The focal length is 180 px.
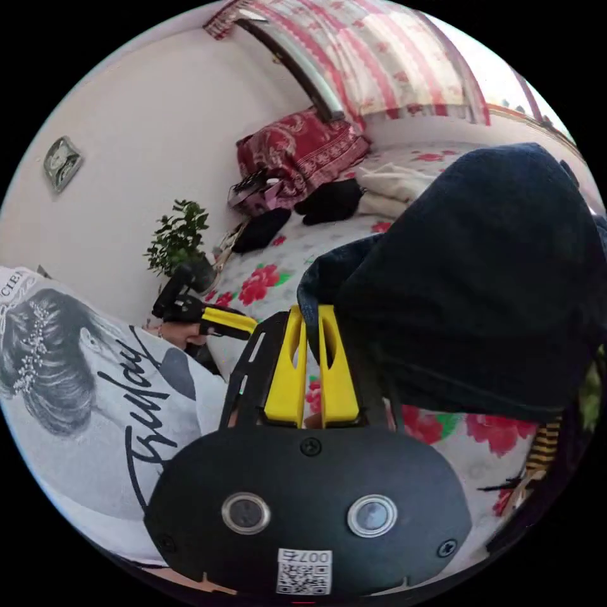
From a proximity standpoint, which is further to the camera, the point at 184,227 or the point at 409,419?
the point at 184,227

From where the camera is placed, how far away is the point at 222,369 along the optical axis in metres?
0.46

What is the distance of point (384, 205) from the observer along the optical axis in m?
0.51

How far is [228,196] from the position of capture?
109.6 cm

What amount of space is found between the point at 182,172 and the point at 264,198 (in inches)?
26.84

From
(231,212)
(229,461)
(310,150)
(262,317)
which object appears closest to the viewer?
(229,461)

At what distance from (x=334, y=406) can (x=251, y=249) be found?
2.997 ft

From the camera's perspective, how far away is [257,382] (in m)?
0.07

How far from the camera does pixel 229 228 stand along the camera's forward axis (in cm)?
120.0

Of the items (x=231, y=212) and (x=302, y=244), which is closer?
(x=302, y=244)

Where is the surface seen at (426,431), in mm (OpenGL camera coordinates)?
(186, -184, -191)

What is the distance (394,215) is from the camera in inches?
19.56

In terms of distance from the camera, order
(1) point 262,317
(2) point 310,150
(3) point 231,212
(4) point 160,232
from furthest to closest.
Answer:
(3) point 231,212, (2) point 310,150, (4) point 160,232, (1) point 262,317

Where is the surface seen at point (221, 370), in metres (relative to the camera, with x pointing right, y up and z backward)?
(-0.240, -0.173, -0.465)

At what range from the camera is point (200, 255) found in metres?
0.75

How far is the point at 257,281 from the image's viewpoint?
0.66 meters

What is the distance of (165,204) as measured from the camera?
83.9 cm

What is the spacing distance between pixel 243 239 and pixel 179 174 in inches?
30.04

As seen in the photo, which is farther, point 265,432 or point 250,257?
point 250,257

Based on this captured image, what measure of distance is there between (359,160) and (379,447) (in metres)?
1.66

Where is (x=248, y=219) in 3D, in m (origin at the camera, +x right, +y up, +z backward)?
(-0.414, 0.670, -1.172)

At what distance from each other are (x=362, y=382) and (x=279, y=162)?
46.18 inches

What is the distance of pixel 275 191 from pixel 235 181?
1.593 feet
